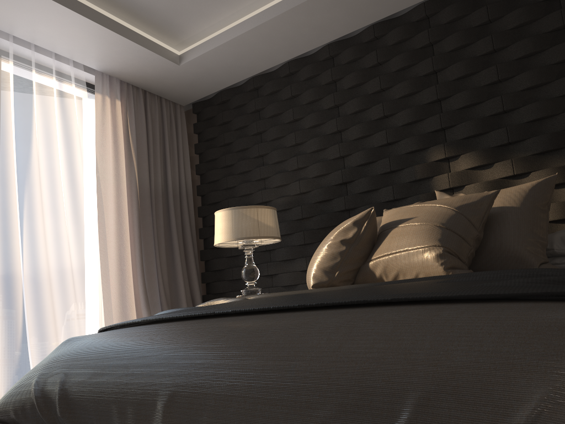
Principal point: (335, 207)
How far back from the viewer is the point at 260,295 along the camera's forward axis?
6.99 ft

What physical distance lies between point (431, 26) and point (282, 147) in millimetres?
1472

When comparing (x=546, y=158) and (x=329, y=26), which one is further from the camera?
(x=329, y=26)

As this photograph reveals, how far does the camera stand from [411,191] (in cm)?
326

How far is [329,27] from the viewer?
352cm

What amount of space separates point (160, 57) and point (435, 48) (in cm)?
205

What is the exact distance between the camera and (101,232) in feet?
11.9

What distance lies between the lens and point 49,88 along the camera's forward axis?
3427mm

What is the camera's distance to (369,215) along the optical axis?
2223 millimetres

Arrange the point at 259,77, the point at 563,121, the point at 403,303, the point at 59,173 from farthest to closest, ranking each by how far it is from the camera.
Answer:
the point at 259,77, the point at 59,173, the point at 563,121, the point at 403,303

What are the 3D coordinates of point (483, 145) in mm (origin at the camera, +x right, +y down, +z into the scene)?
(918, -383, 3016)

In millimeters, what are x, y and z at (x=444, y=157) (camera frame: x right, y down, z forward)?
(698, -318, 3120)

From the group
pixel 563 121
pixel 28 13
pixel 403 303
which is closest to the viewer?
pixel 403 303

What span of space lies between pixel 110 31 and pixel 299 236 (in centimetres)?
194

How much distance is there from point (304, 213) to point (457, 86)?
1444mm

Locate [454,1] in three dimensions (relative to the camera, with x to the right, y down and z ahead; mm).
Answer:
(784, -1359, 3207)

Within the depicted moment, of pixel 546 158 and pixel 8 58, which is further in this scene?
pixel 8 58

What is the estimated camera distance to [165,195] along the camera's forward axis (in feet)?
14.1

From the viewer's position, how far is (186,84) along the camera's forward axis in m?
4.21

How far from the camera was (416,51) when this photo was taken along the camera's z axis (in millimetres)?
3312

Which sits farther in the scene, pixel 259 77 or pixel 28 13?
pixel 259 77

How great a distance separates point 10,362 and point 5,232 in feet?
2.59

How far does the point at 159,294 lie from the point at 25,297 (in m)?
1.00
